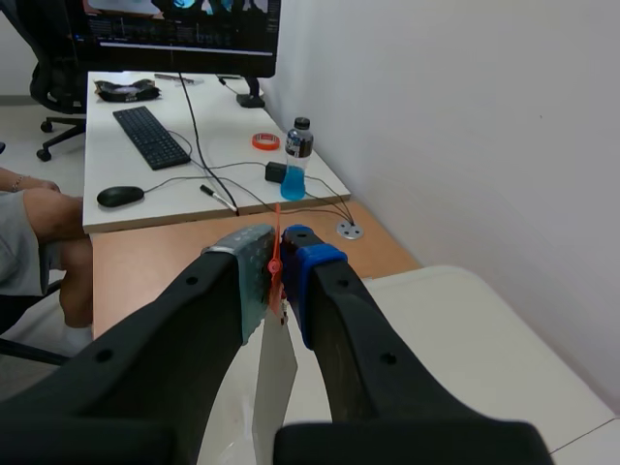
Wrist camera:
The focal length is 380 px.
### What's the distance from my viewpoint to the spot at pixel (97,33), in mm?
1067

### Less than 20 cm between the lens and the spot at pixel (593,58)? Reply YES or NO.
NO

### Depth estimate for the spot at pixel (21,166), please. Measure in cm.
207.5

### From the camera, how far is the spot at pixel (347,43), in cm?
101.5

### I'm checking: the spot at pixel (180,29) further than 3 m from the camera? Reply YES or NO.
NO

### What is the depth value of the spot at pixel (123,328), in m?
0.070

